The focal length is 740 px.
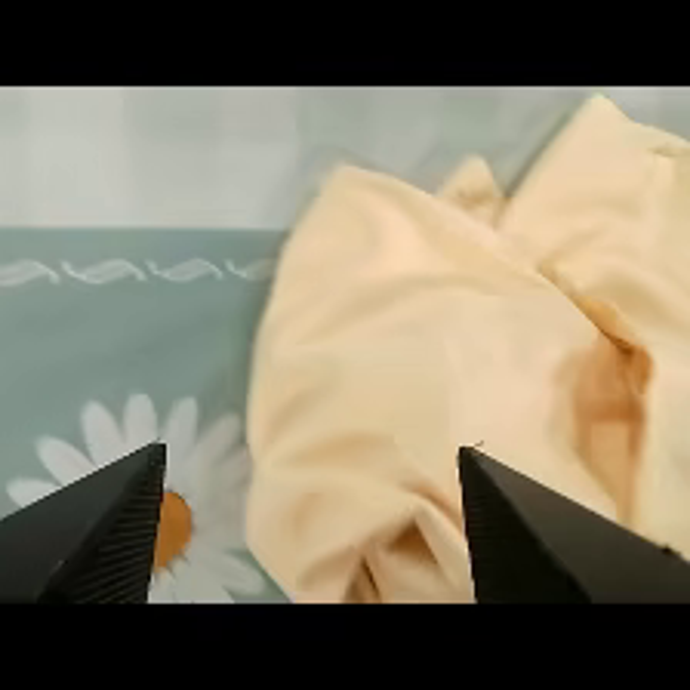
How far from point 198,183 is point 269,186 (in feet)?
0.108

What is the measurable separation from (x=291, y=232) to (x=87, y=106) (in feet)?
0.329

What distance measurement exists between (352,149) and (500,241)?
9.0cm

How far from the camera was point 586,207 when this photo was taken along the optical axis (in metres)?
0.415

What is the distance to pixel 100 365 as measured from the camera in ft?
0.996

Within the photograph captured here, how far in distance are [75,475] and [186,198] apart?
0.410 feet

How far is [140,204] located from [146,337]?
5.6 centimetres

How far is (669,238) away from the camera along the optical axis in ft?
1.443

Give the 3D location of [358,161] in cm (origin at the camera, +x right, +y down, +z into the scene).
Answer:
(1.8, -9.3, 35.3)

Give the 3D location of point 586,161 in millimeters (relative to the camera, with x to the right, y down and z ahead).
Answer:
(148, -109, 414)

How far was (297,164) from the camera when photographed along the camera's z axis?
34.0 centimetres

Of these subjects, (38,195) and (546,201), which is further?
(546,201)

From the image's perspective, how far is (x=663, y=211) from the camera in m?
0.441

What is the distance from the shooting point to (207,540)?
324mm

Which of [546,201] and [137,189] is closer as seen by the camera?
[137,189]

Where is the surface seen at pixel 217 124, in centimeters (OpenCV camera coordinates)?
(-4.6, -10.2, 32.4)

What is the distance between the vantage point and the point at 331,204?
0.347 m

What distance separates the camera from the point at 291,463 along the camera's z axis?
1.064ft

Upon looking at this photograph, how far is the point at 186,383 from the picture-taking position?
31.9 centimetres
